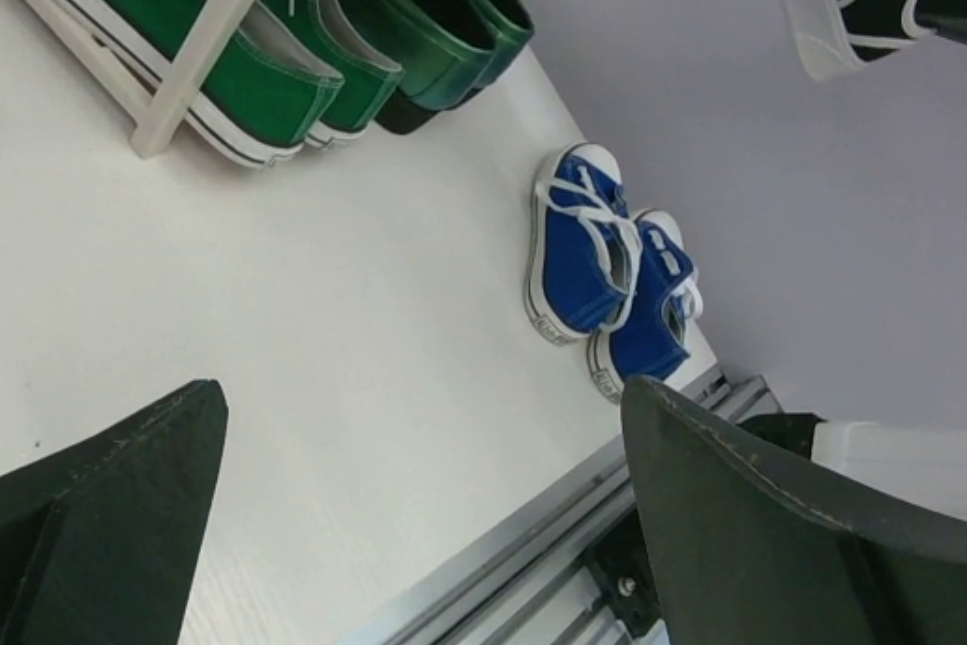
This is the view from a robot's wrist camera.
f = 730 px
How wide does the hand have to open to take the blue sneaker @ <583, 265>?
Answer: 9 centimeters
